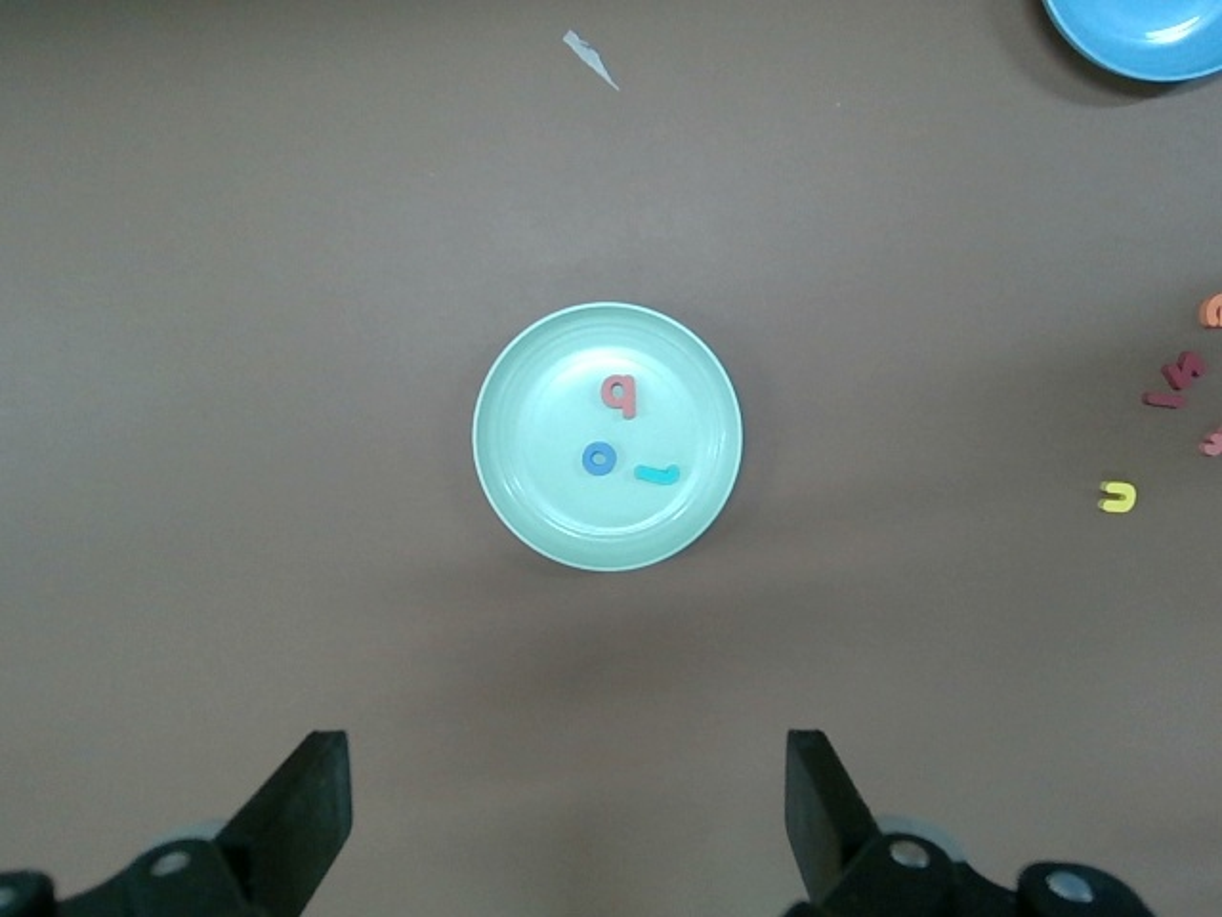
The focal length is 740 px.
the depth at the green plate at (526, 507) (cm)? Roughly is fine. 56
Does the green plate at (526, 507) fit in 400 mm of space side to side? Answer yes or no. yes
